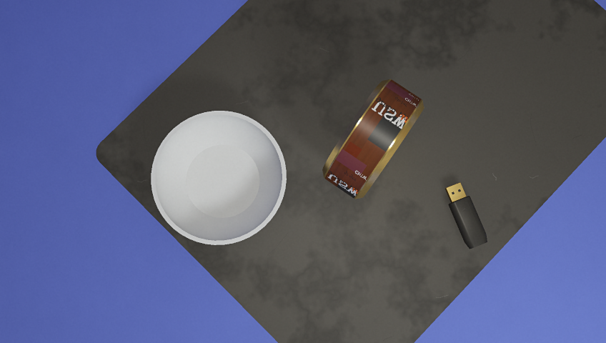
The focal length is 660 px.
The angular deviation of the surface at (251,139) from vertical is 43 degrees.
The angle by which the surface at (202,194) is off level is 0 degrees.
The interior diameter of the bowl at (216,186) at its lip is 9 cm.
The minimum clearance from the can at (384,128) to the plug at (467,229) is 5 cm.
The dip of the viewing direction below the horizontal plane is 82 degrees.
